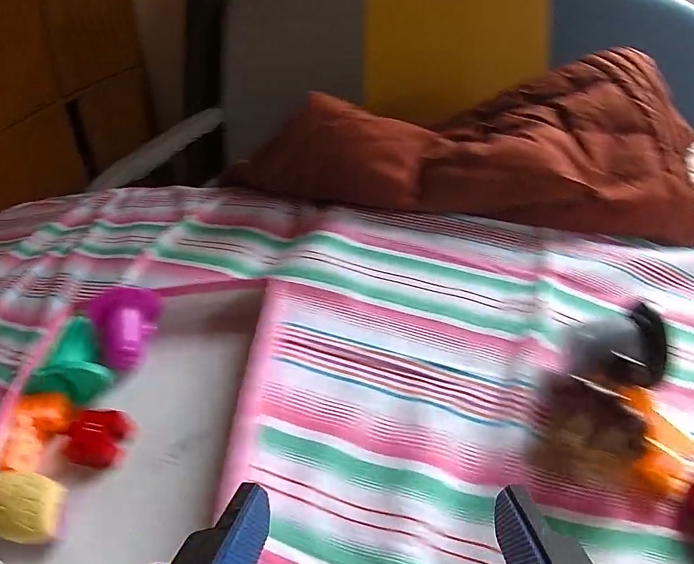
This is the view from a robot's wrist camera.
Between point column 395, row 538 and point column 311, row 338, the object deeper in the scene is point column 311, row 338.
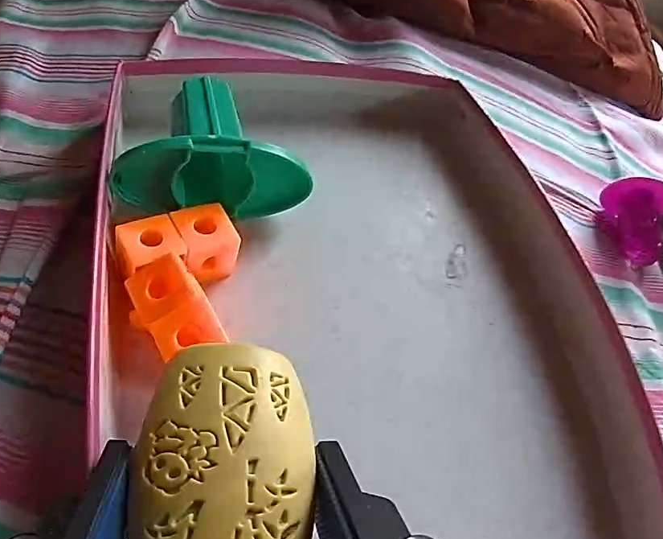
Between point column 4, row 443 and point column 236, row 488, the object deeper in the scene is point column 4, row 443.
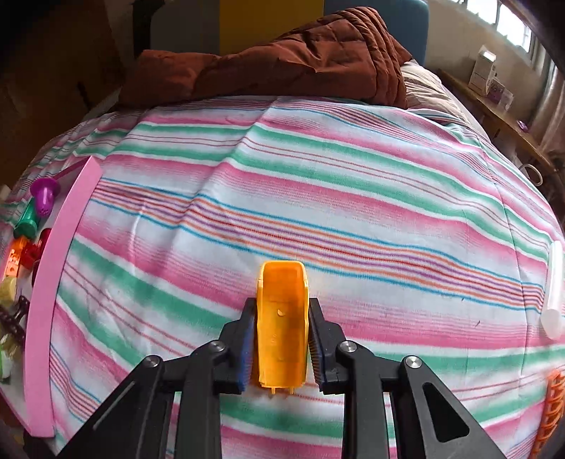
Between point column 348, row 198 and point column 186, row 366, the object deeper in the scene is point column 348, row 198.
